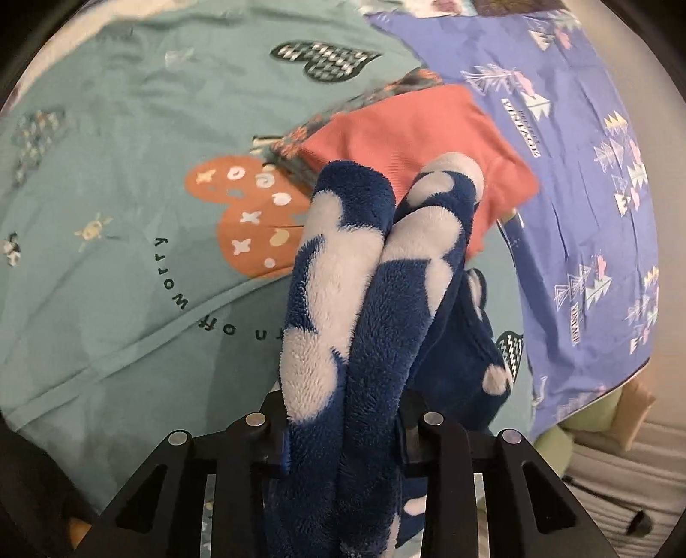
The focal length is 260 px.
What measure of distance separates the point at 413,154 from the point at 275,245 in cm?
14.7

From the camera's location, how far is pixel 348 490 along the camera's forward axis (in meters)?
0.073

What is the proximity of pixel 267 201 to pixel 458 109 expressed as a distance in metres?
0.243

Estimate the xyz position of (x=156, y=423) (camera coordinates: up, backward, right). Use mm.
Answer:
(-101, -163, -154)

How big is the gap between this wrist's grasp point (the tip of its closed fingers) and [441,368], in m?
0.113

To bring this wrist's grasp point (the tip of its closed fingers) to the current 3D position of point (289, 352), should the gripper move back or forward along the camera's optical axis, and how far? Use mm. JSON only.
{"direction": "back", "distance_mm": 45}

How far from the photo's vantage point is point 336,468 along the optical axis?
0.075 m

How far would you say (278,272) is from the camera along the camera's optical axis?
213mm

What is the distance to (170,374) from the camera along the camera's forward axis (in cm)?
17.3

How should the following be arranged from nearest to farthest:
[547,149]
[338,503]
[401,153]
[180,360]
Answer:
[338,503] < [180,360] < [401,153] < [547,149]

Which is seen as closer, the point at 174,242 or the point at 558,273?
the point at 174,242

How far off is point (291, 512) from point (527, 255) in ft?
1.937

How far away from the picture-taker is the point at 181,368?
0.583 feet

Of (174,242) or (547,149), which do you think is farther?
(547,149)

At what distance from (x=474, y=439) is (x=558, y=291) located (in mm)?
672

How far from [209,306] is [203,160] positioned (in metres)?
0.150

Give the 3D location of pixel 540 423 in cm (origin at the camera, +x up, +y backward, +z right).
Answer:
(-43.5, -68.0, 70.0)

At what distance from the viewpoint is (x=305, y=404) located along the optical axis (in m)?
0.078

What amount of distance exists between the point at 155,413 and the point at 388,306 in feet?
0.676

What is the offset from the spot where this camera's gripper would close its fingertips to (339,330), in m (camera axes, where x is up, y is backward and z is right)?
(0.027, 0.046, -0.002)

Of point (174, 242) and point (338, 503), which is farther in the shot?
point (174, 242)

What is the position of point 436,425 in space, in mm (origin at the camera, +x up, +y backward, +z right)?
(-38, -72, 29)

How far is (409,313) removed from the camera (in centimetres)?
8.3

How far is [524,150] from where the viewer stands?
42.4cm

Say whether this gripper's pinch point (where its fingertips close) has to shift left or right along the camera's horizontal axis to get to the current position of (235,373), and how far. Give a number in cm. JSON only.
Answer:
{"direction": "left", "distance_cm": 8.7}

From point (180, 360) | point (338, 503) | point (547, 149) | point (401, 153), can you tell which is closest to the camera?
point (338, 503)

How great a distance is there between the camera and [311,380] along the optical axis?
0.261ft
